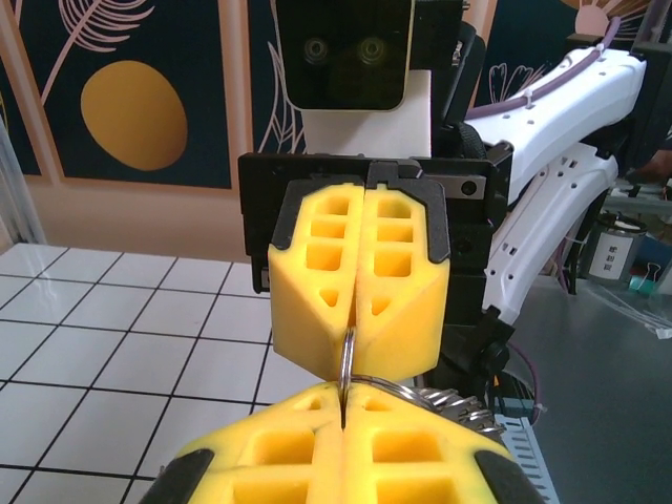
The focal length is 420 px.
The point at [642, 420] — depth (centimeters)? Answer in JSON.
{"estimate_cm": 50.9}
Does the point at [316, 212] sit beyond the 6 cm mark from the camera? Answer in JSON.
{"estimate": true}
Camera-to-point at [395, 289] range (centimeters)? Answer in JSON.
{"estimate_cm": 10.5}
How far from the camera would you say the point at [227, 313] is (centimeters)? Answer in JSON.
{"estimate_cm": 62.9}
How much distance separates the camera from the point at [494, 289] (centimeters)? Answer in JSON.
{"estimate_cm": 42.7}
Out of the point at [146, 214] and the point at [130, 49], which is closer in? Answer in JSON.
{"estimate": "point at [130, 49]"}
